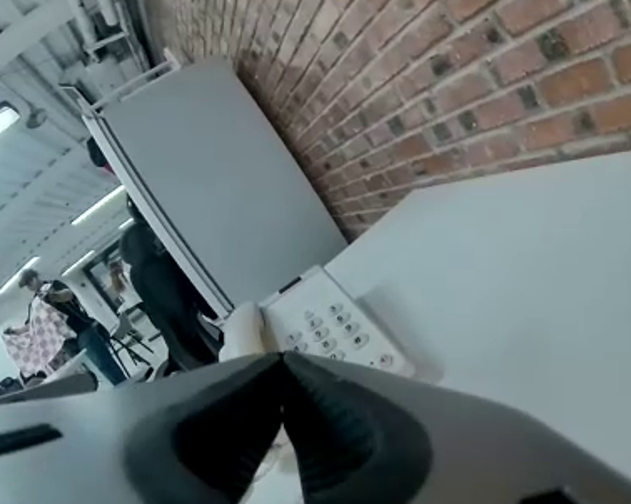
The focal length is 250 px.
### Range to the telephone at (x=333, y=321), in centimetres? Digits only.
28.0

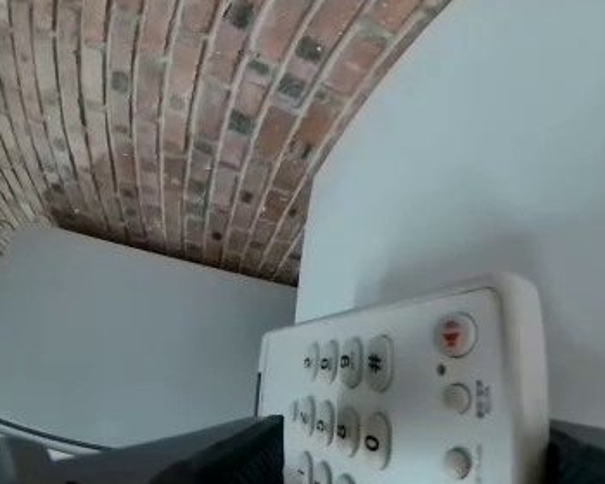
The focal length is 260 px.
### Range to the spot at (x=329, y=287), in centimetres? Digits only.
29.9

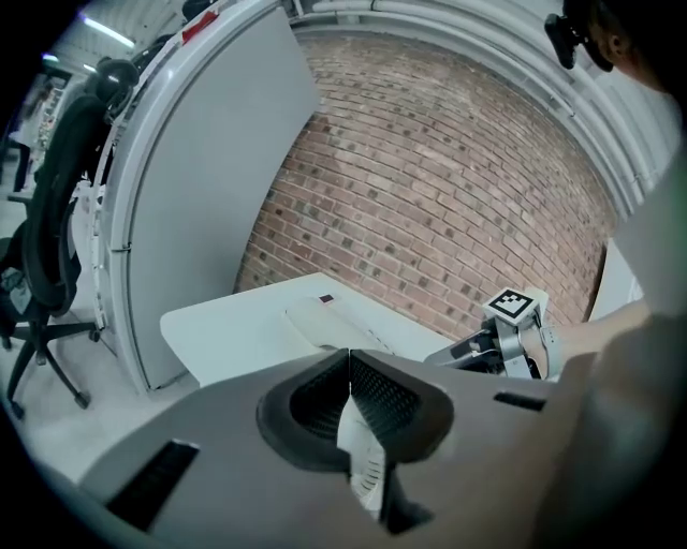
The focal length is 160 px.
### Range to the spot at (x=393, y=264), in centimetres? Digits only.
65.0

